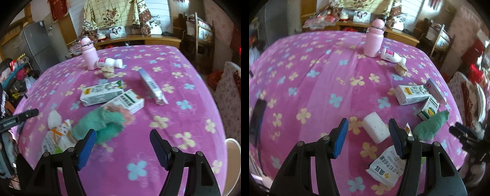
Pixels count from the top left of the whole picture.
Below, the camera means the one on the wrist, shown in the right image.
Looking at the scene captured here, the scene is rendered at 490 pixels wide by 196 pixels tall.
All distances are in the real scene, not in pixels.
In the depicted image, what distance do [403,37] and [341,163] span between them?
1.535 metres

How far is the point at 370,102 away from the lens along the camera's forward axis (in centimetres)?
24.1

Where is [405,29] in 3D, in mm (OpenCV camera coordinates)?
(669, -1247, 1213)

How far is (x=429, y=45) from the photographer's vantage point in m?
1.060

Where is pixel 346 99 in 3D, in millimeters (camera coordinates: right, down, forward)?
(-56, 1, 235)

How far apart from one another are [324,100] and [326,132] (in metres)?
0.084

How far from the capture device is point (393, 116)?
23.2 cm

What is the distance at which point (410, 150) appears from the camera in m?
0.062

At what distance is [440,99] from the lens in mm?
275

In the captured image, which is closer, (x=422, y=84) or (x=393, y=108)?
(x=393, y=108)

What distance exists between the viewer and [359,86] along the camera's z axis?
0.875ft

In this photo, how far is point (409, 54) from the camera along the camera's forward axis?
1.651 feet

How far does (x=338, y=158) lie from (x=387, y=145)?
4.32 inches

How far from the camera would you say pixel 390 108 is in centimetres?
24.3

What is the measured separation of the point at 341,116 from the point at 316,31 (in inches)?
53.03

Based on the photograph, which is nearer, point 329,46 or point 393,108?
point 393,108

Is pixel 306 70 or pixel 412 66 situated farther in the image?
pixel 412 66
